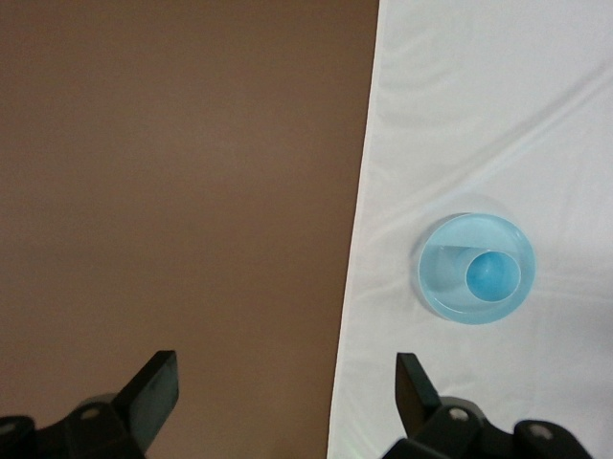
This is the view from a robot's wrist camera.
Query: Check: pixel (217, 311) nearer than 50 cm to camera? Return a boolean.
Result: False
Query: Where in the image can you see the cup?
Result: (492, 275)
